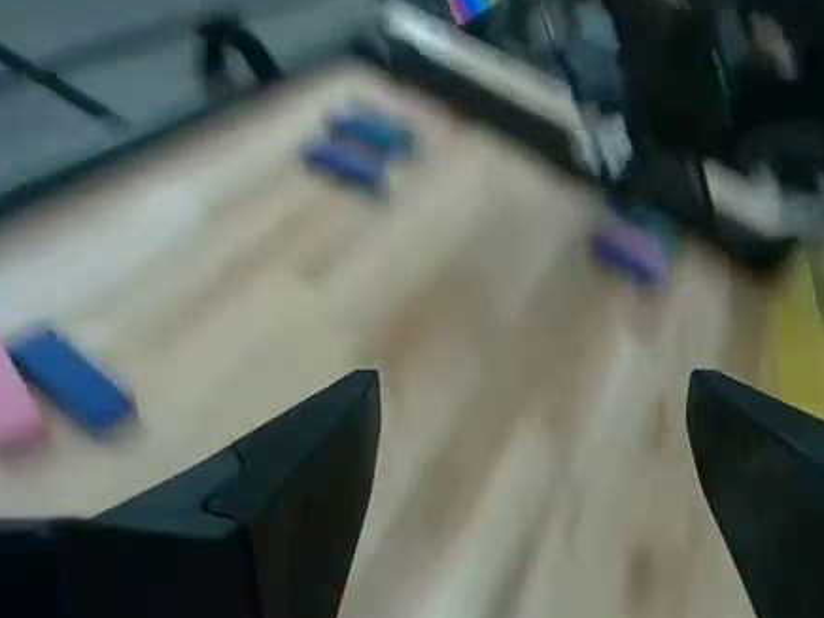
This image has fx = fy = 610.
Moving straight along its axis, the tool tip reaches the level of the small pink block at (8, 412) after 0.174 metres.
In this image, the small pink block at (8, 412) sits on the gripper's left.
